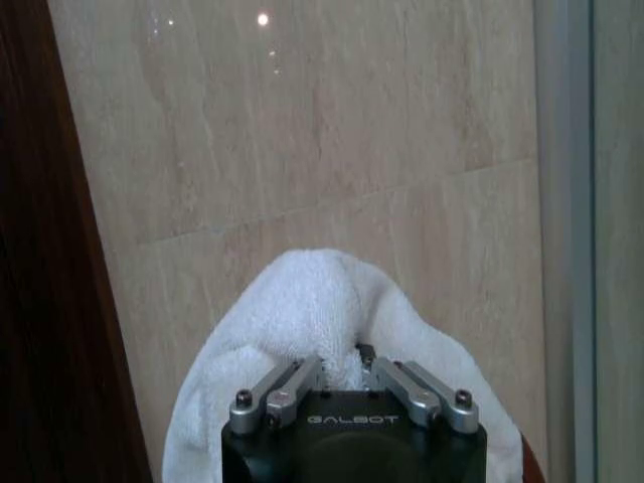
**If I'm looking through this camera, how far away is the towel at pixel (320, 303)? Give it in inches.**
Looks like 7.2 inches.

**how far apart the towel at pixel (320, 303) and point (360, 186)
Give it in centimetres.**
Somewhere around 21.1 centimetres.

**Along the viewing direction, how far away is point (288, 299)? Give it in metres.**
Depth: 0.190 metres.

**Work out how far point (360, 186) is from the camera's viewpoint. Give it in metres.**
That's 0.376 metres.

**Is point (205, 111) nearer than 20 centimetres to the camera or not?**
nope

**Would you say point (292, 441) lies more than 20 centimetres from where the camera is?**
nope

